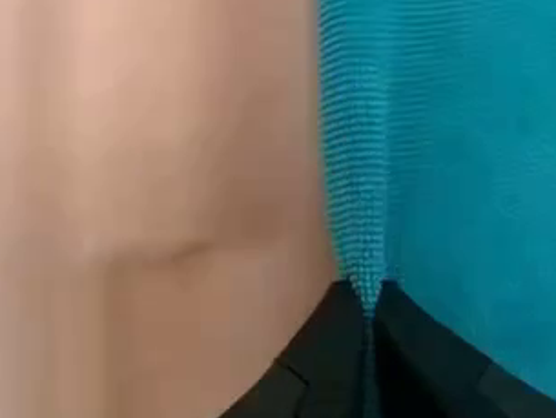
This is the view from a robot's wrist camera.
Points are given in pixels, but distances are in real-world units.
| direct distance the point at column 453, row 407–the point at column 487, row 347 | 5.2 centimeters. |
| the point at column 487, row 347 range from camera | 10.8 centimeters. |
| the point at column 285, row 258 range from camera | 11.8 centimeters. |
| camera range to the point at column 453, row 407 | 6.1 centimeters. |
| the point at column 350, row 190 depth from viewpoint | 10.9 centimeters. |
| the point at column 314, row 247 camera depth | 11.8 centimeters. |
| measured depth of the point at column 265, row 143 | 12.1 centimeters. |
